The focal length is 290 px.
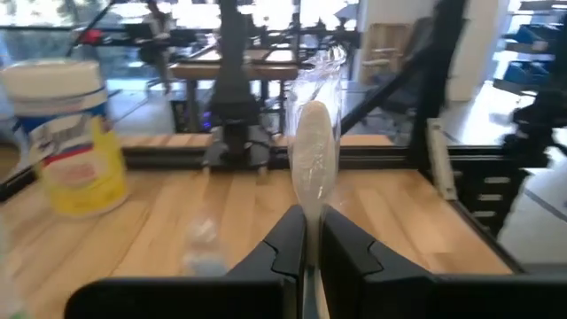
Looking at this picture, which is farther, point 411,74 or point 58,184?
point 411,74

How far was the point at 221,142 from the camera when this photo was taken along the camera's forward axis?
2.021 feet

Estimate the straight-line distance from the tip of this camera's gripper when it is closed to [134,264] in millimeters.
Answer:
328

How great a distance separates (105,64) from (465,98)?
197.53 inches

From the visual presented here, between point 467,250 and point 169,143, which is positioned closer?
point 467,250

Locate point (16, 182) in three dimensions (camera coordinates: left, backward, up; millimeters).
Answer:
(462, -487, -34)

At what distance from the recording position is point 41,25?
4.03 m

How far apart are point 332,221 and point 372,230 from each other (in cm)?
35.3

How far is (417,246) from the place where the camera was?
384 mm

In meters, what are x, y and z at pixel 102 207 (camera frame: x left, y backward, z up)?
(0.277, -0.430, -0.069)

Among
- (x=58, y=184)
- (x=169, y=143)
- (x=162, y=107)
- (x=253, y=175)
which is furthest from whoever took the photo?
(x=162, y=107)

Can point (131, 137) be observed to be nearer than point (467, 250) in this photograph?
No

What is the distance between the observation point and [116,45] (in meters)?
3.81

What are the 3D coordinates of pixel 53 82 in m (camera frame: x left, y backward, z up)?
(0.284, -0.347, 0.097)

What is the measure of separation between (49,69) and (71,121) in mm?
66

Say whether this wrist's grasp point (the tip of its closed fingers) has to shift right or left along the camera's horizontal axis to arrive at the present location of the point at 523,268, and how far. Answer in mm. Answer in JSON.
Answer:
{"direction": "right", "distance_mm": 281}

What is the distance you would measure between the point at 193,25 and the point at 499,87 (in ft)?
13.42

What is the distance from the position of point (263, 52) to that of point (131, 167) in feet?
5.78

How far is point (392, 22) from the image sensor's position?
158.78 inches

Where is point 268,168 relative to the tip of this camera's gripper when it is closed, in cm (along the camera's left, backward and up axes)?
(4.3, -46.3, 0.6)

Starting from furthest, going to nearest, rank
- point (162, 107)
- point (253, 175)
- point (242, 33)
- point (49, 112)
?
point (162, 107) → point (253, 175) → point (242, 33) → point (49, 112)

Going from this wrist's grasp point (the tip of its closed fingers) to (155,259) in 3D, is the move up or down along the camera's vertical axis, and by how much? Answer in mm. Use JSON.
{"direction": "down", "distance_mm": 103}

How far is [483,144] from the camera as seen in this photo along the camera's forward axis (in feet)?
2.08

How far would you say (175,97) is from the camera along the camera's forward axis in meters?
2.41

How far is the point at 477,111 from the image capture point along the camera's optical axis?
11.972 feet

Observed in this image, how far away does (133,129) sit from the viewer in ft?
9.55

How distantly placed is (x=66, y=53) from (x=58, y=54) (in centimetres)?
13.4
